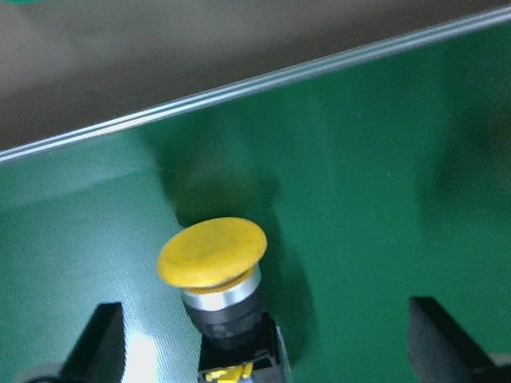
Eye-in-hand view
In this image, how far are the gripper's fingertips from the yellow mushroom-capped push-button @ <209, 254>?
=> About 2.6 cm.
